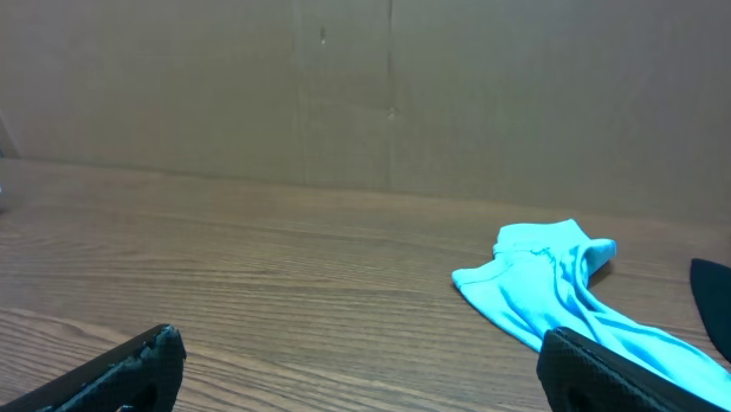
closest to lens, the surface at (360, 250) or the surface at (11, 365) ... The surface at (11, 365).
the surface at (340, 338) distance to camera ... 13.7 inches.
true distance the surface at (340, 338) to the surface at (360, 250) ... 5.9 inches.
d(the surface at (490, 392), the surface at (550, 303)) ... 4.2 inches.
the surface at (166, 348) observed depth ... 3.4 inches.
less depth (the surface at (550, 303) vs the surface at (490, 392)) ... The surface at (490, 392).
camera depth of the surface at (487, 332) ... 14.0 inches.
